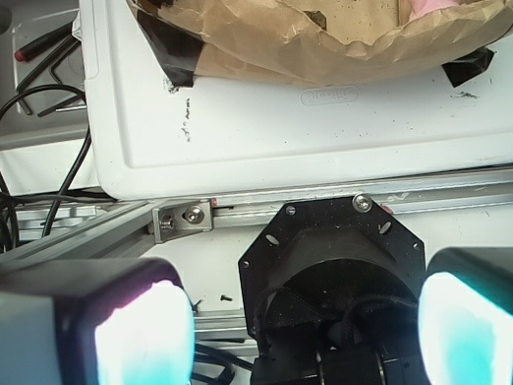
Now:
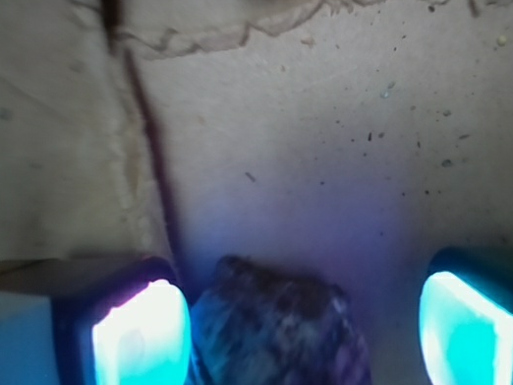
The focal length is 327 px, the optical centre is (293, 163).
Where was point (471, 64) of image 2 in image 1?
out of view
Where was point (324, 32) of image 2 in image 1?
out of view
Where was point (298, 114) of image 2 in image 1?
out of view
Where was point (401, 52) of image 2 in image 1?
out of view
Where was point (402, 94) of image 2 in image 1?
out of view
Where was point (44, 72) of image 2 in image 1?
out of view
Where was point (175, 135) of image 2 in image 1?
out of view
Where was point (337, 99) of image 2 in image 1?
out of view
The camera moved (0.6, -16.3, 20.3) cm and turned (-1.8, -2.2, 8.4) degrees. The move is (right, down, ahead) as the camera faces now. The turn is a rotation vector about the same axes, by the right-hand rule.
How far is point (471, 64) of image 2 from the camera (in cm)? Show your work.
Match in image 1: out of view, so can't triangulate
Depth ≈ 7.2 cm
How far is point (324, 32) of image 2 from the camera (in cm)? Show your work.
Match in image 1: out of view, so can't triangulate
Depth ≈ 7.3 cm
